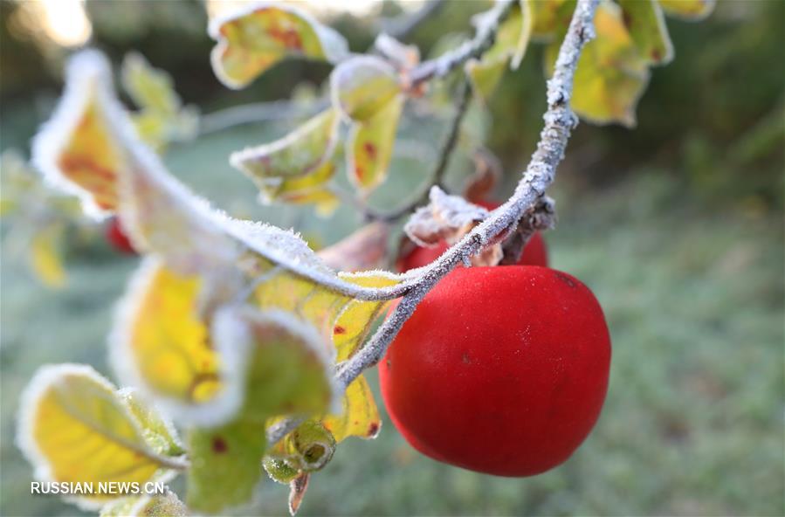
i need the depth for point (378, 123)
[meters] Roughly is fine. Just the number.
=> 0.42
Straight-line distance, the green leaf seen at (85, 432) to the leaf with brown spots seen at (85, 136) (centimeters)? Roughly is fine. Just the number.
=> 7
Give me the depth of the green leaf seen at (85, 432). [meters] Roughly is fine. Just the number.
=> 0.23
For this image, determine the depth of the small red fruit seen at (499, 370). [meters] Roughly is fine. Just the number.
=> 0.27
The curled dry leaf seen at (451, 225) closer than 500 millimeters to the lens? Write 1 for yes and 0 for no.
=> 1
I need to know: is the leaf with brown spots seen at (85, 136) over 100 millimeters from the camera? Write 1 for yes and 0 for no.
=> 1
